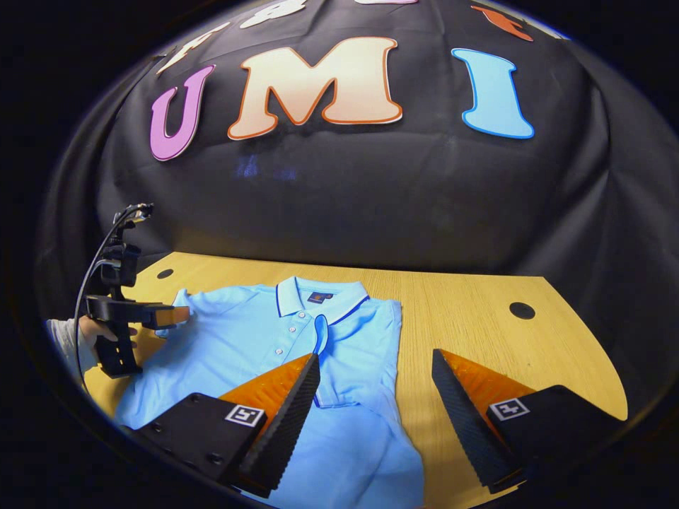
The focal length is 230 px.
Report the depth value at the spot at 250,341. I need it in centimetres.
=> Roughly 29.4 centimetres.
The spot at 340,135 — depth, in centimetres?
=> The camera is 37.1 centimetres from the spot at 340,135.
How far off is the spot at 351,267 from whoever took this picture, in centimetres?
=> About 51.3 centimetres from the camera.
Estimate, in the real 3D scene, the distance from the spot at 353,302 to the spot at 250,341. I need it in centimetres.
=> I'd say 18.7 centimetres.
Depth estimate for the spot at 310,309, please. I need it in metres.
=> Around 0.368 metres.
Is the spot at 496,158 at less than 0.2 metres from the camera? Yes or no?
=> No.
